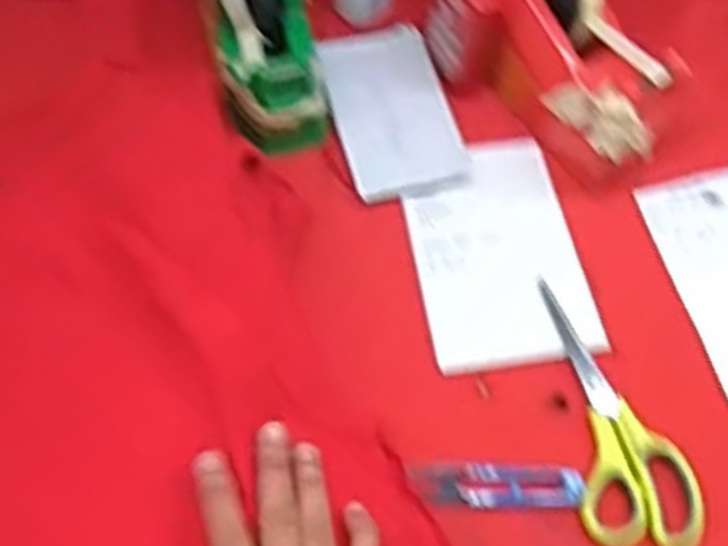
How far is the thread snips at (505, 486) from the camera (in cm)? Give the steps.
Endpoints: (410, 485), (584, 485)
Physical size ≈ 10.5 cm
Size in pixels = 584 − 410 = 174 px
Focal length ≈ 1060 px
Depth = focal length × physical size ÷ size in pixels = 1060 × 10.5 ÷ 174 = 64.0 cm
